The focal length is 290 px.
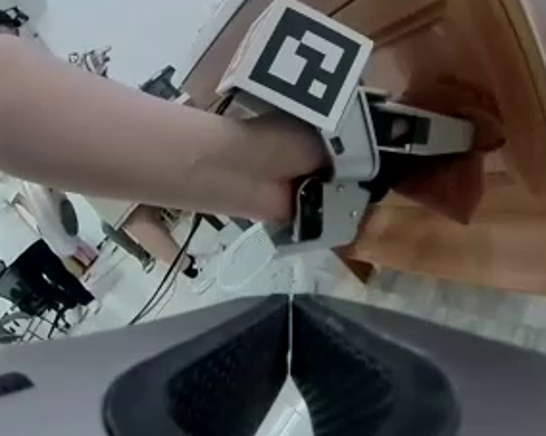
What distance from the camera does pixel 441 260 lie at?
58.7 cm

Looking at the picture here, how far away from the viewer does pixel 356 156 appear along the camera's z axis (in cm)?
16.3

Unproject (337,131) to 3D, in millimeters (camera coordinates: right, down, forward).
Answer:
(36, -48, 155)

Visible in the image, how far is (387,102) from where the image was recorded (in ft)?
0.545

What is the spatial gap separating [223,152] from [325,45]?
0.286ft

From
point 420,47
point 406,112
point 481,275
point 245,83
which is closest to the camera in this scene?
point 245,83

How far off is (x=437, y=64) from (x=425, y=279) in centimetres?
63.8

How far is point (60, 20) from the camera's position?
249.2cm

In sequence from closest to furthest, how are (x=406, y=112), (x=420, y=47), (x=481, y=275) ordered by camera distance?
(x=406, y=112) < (x=420, y=47) < (x=481, y=275)

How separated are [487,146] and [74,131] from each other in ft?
1.013

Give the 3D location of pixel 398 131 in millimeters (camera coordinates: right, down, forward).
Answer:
(86, -57, 181)

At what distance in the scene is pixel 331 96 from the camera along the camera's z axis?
150 mm

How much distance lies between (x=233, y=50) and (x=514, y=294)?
2.362 feet

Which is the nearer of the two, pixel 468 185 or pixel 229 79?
pixel 229 79

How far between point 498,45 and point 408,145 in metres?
0.111

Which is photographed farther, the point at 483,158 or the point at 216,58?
the point at 216,58

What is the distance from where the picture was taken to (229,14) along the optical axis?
0.982ft

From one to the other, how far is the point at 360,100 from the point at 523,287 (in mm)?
514

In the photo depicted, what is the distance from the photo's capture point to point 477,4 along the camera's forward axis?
0.468 feet

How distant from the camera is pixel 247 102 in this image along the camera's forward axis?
0.174 m

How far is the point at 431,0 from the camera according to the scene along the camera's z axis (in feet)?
0.533

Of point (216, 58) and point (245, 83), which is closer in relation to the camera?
point (245, 83)

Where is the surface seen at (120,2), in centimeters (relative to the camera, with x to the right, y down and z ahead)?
(-202.7, -264.9, 284.8)
